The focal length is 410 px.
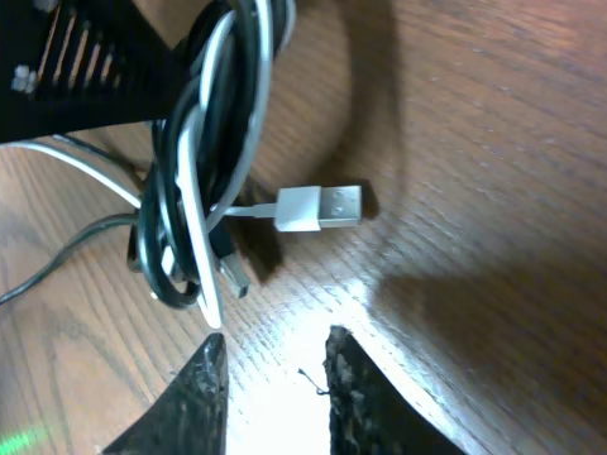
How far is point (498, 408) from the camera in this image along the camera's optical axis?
10.6cm

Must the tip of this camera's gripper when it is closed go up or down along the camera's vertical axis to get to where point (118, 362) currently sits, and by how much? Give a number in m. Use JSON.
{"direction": "down", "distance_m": 0.029}

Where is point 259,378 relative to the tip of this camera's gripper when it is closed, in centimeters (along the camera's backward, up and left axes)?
(-4.9, -1.9, 0.7)

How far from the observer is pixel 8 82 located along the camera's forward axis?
0.096 m

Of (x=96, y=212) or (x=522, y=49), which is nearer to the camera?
(x=522, y=49)

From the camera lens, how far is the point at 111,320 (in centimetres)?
18.9

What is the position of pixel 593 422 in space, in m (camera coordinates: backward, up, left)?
(-0.097, -0.044, -0.064)

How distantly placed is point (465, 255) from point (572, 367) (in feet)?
0.110

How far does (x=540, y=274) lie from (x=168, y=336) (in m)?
0.135

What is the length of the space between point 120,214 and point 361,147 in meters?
0.122

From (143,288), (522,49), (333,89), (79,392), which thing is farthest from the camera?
(79,392)

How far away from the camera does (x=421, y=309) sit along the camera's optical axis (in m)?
0.117

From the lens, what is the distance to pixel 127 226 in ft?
0.616

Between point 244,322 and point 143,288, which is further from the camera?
point 143,288

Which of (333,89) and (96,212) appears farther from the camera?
(96,212)

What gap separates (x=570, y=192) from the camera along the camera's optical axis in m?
0.101

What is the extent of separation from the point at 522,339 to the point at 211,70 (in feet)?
0.333

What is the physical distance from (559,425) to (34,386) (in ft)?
0.828

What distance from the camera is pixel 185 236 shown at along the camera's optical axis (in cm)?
10.0

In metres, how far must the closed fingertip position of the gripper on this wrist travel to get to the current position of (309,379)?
0.043

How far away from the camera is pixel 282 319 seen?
14.0 centimetres

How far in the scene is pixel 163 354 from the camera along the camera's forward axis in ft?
0.556

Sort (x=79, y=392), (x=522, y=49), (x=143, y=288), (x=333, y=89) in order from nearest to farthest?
(x=522, y=49) → (x=333, y=89) → (x=143, y=288) → (x=79, y=392)

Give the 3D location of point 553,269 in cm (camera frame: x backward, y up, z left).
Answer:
(-10.2, -1.0, -5.9)

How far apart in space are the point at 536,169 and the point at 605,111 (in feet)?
0.059

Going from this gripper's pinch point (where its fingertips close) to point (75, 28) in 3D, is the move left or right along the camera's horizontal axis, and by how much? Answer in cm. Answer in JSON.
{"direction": "left", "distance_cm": 5.4}

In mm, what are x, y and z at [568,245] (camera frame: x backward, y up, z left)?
(-101, -4, -61)
